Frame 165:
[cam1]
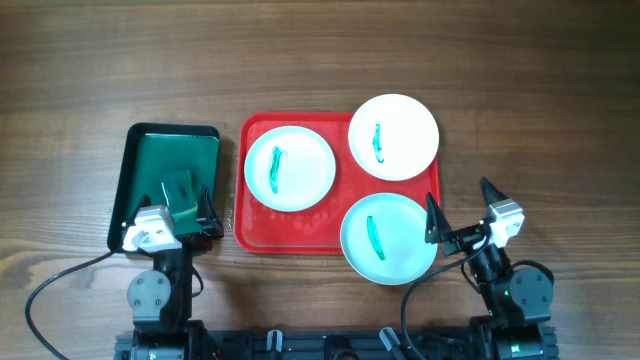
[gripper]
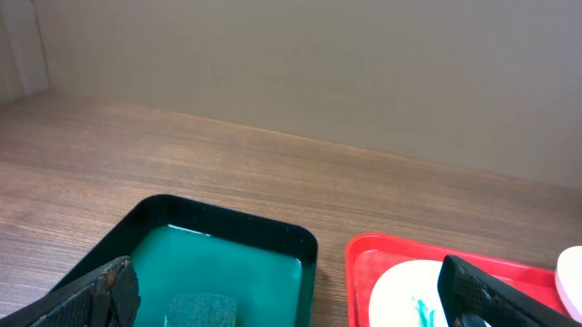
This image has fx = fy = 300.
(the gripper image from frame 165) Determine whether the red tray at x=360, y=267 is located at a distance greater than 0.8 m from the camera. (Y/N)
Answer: N.
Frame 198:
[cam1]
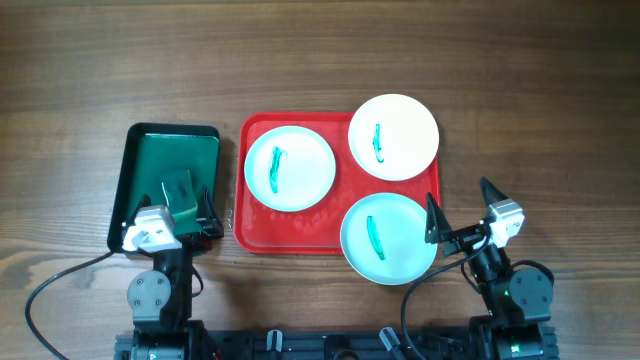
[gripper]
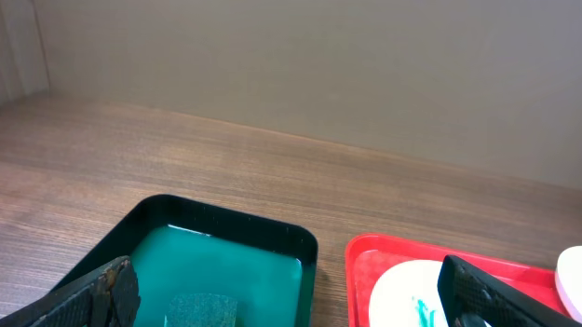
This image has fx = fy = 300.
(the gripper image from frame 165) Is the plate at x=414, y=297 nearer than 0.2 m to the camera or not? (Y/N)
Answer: N.
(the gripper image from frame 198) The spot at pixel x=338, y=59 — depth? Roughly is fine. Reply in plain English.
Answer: Somewhere near 0.55 m.
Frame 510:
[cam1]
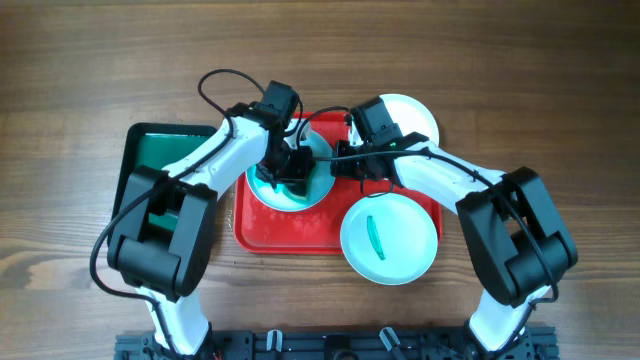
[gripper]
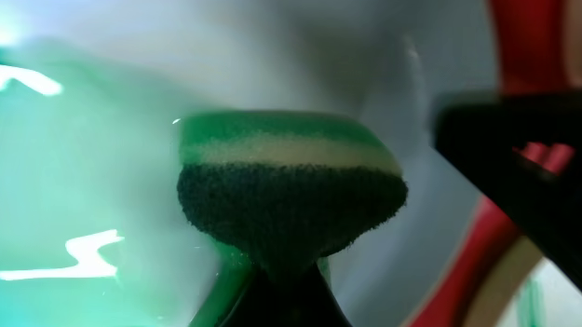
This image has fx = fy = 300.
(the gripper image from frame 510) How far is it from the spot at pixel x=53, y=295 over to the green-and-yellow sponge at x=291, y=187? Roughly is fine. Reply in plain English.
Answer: roughly 0.08 m
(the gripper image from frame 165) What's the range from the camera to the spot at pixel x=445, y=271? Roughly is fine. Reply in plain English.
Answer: 0.09 m.
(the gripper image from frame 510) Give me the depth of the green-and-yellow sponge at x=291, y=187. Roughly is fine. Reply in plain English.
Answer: 0.07 m from the camera.
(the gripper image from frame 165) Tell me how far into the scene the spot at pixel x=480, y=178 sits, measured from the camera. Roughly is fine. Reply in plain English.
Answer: Approximately 0.60 m.
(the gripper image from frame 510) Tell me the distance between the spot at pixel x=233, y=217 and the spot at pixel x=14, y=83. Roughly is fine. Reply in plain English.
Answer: Around 0.05 m, point to point.
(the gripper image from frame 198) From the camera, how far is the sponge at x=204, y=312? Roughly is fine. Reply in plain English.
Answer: Depth: 0.23 m.
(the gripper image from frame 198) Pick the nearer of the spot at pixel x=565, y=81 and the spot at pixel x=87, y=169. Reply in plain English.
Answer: It's the spot at pixel x=87, y=169.
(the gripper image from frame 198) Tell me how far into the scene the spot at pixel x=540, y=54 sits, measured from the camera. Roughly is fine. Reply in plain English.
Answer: The spot at pixel x=540, y=54 sits about 0.52 m away.
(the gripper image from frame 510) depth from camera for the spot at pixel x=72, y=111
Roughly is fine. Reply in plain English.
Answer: About 0.07 m from the camera.
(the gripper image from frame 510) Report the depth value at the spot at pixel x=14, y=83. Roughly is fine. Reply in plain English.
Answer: It's about 0.06 m away.
